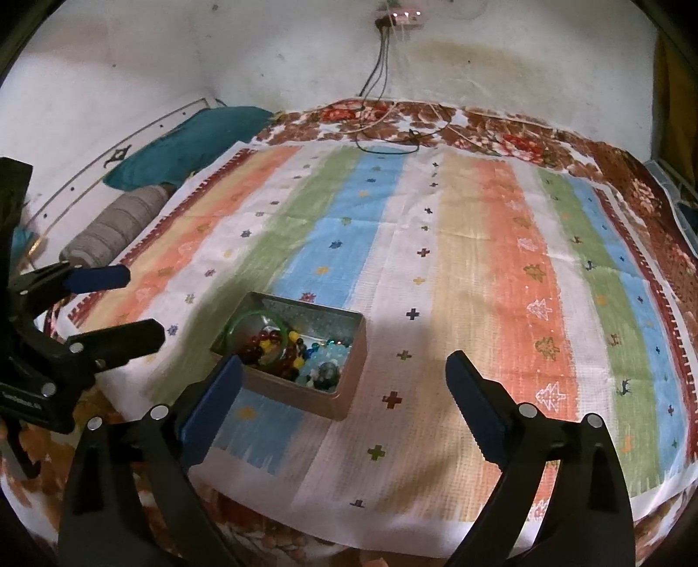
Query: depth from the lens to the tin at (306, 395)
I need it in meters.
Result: 0.217 m
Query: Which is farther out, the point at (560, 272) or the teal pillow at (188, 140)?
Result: the teal pillow at (188, 140)
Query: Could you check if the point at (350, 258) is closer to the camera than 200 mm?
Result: no
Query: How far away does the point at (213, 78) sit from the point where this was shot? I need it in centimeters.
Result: 92.0 cm
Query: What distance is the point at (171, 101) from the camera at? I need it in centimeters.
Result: 80.8 cm
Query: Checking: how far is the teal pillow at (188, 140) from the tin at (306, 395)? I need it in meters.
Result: 0.962 m
